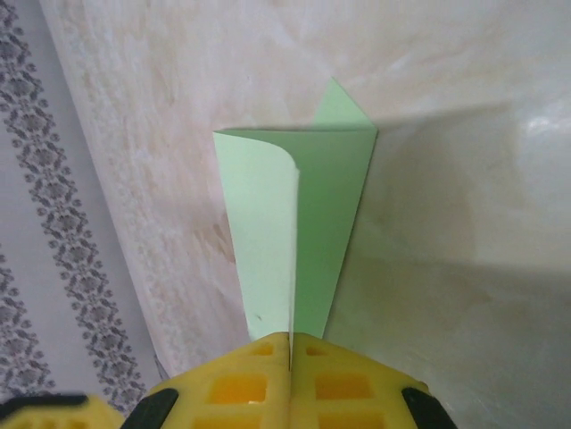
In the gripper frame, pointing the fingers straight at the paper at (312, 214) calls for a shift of 6mm to the right and 34mm up.
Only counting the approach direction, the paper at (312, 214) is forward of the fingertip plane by 13mm.
